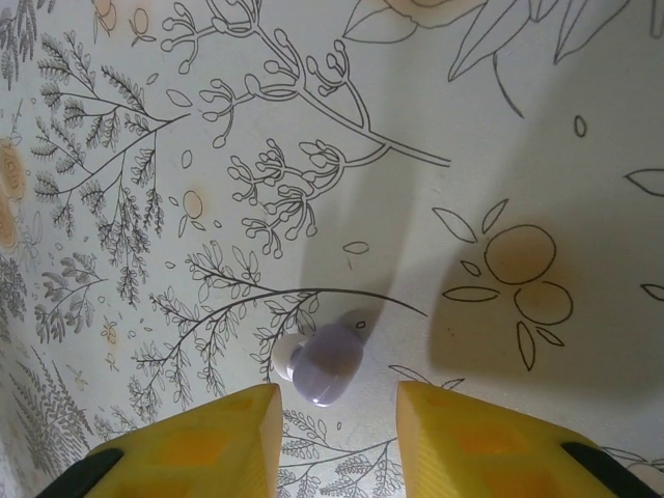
From the lens, the spot at x=332, y=115 is about 90 mm away.
Along the camera's viewing axis, the spot at x=499, y=144 is 72 mm out.
For the spot at x=65, y=316 versus the spot at x=196, y=321, the deeper object is the spot at x=65, y=316.
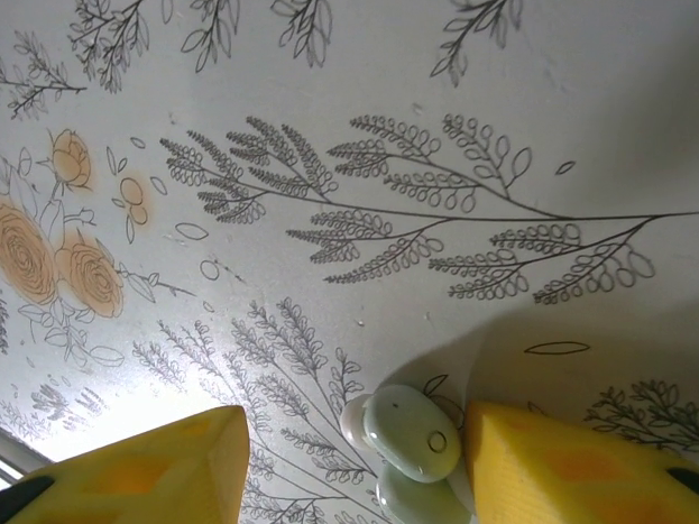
From the lens, the spot at x=536, y=169 is about 73 mm away.
Along the camera's viewing axis, the spot at x=674, y=287 is 69 mm out.
For the spot at x=103, y=462 versus the spot at x=16, y=174, the deeper object is the spot at x=16, y=174.
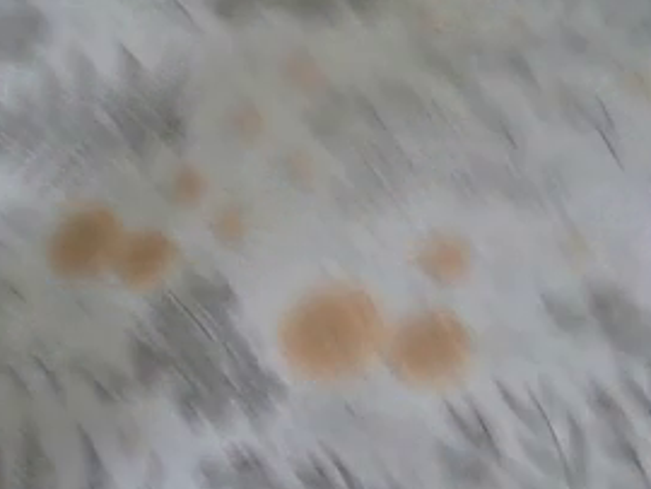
From the lens, the spot at x=440, y=68 is about 424 mm away.
Along the camera's viewing axis, the spot at x=642, y=126 is 370 mm out.
For the spot at x=54, y=234 versus the spot at x=210, y=343, the deeper object is the spot at x=54, y=234.
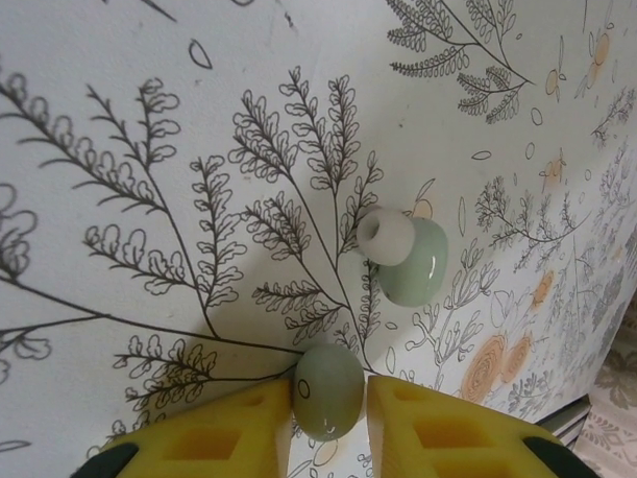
From the lens, the spot at x=358, y=353 is about 107 mm away.
Along the camera's viewing axis, the spot at x=251, y=240 is 73 mm out.
For the spot at x=338, y=279 versus the spot at x=269, y=108, the deeper object is the spot at x=338, y=279.
